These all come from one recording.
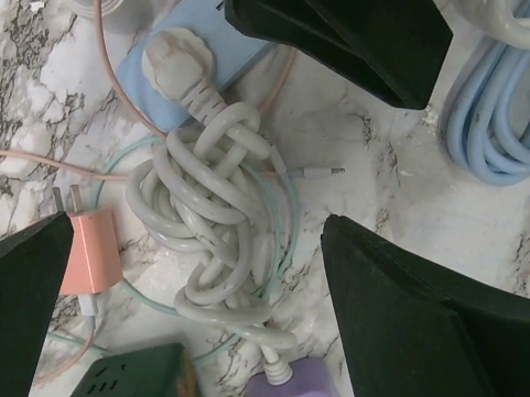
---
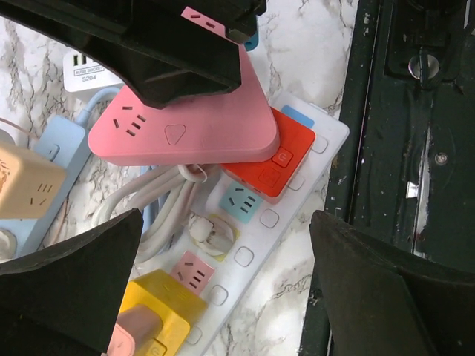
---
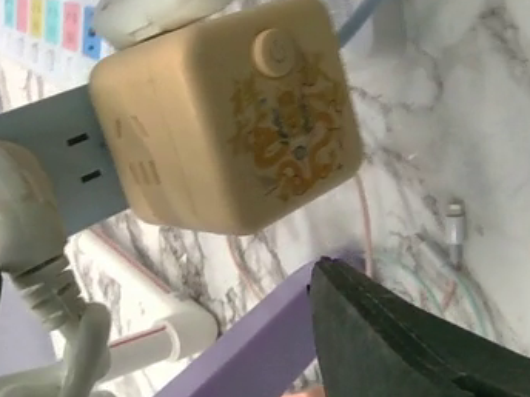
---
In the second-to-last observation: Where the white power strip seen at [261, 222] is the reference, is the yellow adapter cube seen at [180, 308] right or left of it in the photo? left
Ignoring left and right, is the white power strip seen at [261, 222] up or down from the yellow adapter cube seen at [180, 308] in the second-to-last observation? up
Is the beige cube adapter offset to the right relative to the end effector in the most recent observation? yes
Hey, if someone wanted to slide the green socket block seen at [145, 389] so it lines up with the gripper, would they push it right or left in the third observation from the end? right
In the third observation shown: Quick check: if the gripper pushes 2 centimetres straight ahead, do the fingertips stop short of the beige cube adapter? yes
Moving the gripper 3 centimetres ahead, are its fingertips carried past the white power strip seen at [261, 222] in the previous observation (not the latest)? no
